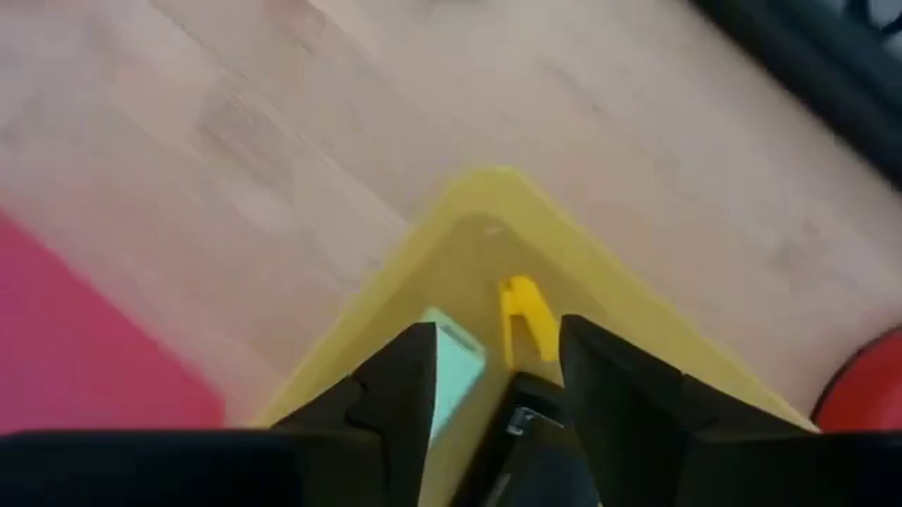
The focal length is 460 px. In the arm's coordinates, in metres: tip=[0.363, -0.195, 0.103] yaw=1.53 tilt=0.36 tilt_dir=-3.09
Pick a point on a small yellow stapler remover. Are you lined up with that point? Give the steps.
Small yellow stapler remover: at (526, 313)
Going straight down, the gripper lands at: (485, 298)
Gap right in the picture ≈ 0.018 m
Gap up in the picture ≈ -0.006 m
Picture right, in the arm's axes = (cos(yaw), sin(yaw)) = (cos(1.53), sin(1.53)) = (0.041, 0.999)
Picture up, in the arm's axes = (-sin(yaw), cos(yaw)) = (-0.999, 0.041)
Move = gap right × picture right + gap up × picture up = 0.018 × (0.041, 0.999) + (-0.006) × (-0.999, 0.041) = (0.007, 0.018) m
Target = tip + move = (0.363, -0.195) + (0.007, 0.018) = (0.370, -0.177) m
Distance to move = √(0.007² + 0.018²) = 0.019 m
Lined up (within 0.02 m)? 0.019 < 0.02, so yes
